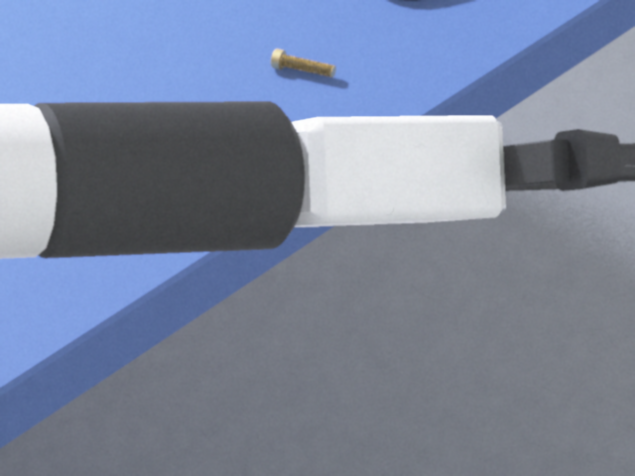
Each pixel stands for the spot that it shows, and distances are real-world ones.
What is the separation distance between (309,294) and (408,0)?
1128mm

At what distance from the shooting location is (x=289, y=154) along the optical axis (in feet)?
1.890

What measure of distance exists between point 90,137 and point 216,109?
4.2 cm

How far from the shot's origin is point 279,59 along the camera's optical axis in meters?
0.938

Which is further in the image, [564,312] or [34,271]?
[564,312]

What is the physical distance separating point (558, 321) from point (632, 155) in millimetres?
1452

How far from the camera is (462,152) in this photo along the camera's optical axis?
59.6cm

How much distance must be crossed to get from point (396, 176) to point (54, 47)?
412mm

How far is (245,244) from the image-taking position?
1.914ft

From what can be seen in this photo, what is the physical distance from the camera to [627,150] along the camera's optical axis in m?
0.611

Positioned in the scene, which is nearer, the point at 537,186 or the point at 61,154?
the point at 61,154

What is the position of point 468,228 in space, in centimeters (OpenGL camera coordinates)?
(15.9, 1.0, -216.5)

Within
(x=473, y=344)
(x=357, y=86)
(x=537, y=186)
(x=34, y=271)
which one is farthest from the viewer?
(x=473, y=344)

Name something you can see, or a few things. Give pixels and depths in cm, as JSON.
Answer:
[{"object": "bolt", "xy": [301, 63], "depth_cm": 93.7}]

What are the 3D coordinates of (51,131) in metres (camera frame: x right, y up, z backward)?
(-0.071, 0.029, -0.552)

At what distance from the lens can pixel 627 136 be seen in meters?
2.273

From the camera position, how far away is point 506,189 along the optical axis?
0.657m

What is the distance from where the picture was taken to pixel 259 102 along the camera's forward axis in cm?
58.9
